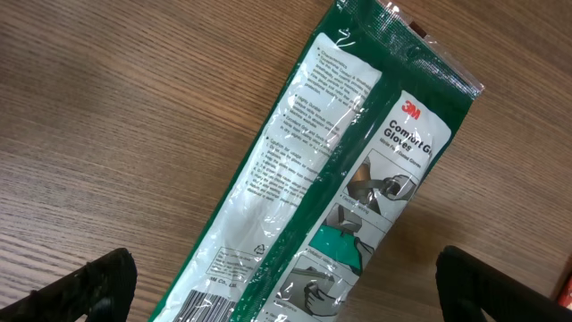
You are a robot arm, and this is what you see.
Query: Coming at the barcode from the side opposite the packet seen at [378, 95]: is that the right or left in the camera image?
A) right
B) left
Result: B)
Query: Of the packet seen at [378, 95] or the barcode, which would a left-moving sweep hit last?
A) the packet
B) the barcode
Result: B)
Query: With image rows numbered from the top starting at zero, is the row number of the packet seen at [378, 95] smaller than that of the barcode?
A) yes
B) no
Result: A)
